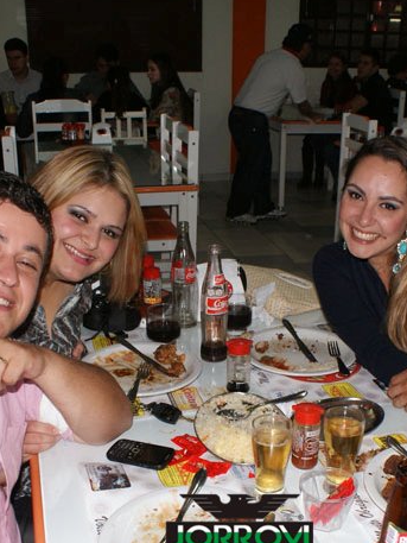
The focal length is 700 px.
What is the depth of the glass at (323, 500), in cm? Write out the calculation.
Opposite edges: (323, 471), (323, 530)
True size ≈ 9.3 cm
Apparent size = 530 − 471 = 59 px
Depth = focal length × true size ÷ apparent size = 700 × 9.3 ÷ 59 = 110.3 cm
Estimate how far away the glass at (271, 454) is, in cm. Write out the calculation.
Opposite edges: (272, 414), (272, 493)
True size ≈ 13.1 cm
Apparent size = 493 − 414 = 79 px
Depth = focal length × true size ÷ apparent size = 700 × 13.1 ÷ 79 = 116.1 cm
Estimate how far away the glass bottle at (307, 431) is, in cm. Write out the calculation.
Opposite edges: (308, 401), (303, 470)
True size ≈ 10.9 cm
Apparent size = √((308 − 303)² + (470 − 401)²) = 69 px
Depth = focal length × true size ÷ apparent size = 700 × 10.9 ÷ 69 = 110.6 cm
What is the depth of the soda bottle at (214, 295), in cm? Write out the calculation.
Opposite edges: (216, 244), (212, 362)
True size ≈ 24.0 cm
Apparent size = √((216 − 212)² + (362 − 244)²) = 118 px
Depth = focal length × true size ÷ apparent size = 700 × 24.0 ÷ 118 = 142.4 cm
